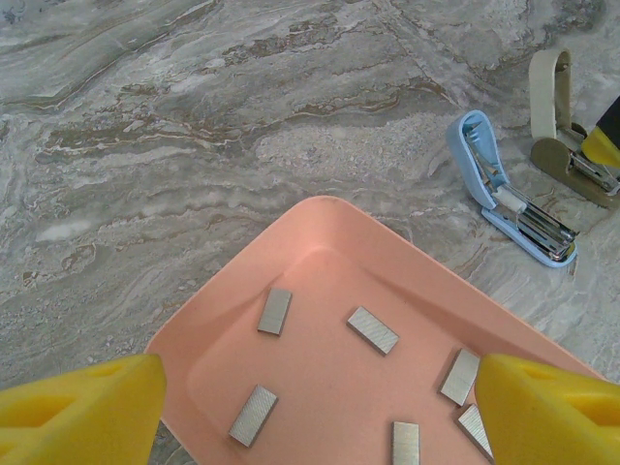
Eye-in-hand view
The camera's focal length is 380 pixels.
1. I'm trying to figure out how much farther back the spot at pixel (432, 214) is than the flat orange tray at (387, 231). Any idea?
5.9 cm
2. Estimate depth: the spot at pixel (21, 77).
32.3 cm
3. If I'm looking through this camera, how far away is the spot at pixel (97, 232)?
24.4 cm
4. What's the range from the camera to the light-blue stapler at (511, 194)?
23.8 cm
